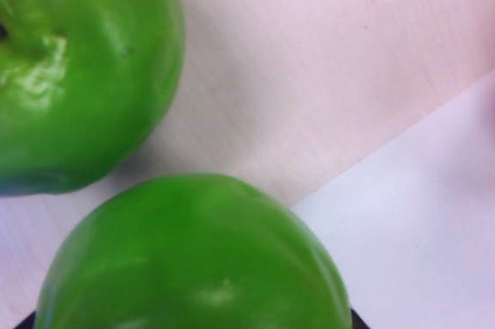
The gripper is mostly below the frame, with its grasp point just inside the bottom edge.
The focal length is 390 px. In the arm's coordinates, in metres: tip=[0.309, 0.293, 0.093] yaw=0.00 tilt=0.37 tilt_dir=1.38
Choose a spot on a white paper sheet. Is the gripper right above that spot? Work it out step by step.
White paper sheet: at (410, 222)
Spot straight below the gripper: (198, 230)
Offset right in the image ≈ 0.084 m
Offset up in the image ≈ 0.003 m
Image right, in the arm's axes = (cos(yaw), sin(yaw)) = (cos(0.00), sin(0.00)) = (1.000, 0.000)
Image up, in the arm's axes = (-sin(yaw), cos(yaw)) = (0.000, 1.000)
Move = offset right × image right + offset up × image up = 0.084 × (1.000, 0.000) + 0.003 × (0.000, 1.000) = (0.084, 0.003) m
New position = tip + move = (0.309, 0.293) + (0.084, 0.003) = (0.393, 0.296) m
Distance to move = √(0.084² + 0.003²) = 0.084 m
Lined up (within 0.02 m)? 0.084 ≥ 0.02, so no
